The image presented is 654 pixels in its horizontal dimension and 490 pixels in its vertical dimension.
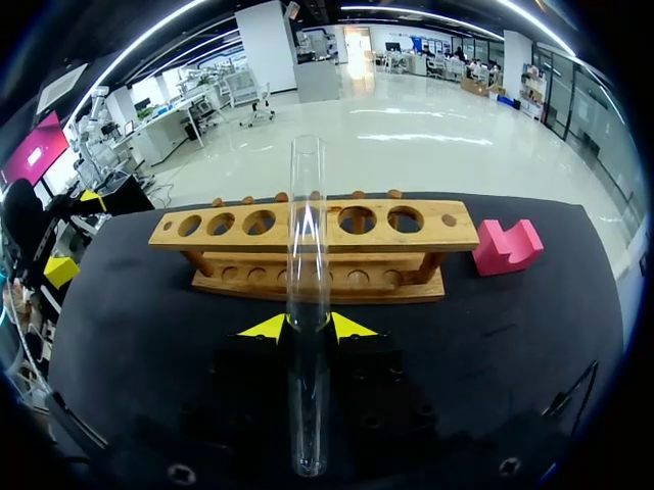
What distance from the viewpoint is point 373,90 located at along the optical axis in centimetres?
332.3

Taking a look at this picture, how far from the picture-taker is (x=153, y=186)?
2.225 metres

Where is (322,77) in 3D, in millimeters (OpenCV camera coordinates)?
(137, -2626, 2826)

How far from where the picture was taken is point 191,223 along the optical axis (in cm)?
15.0

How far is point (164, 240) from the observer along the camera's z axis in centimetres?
13.9

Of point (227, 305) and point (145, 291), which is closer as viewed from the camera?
point (227, 305)

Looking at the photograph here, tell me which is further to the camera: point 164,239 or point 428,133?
point 428,133

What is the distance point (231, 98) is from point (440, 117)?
3.031 m

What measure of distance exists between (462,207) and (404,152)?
6.693 ft

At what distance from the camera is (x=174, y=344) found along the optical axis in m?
0.164

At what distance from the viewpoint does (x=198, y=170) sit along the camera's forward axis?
2179 mm

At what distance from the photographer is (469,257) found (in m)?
0.180

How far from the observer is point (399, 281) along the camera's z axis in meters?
0.169

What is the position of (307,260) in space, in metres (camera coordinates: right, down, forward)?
(-0.003, 0.011, 0.100)

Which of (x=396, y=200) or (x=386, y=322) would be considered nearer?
(x=396, y=200)

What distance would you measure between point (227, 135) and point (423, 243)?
3356mm

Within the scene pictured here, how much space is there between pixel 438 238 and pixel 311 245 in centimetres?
7.1
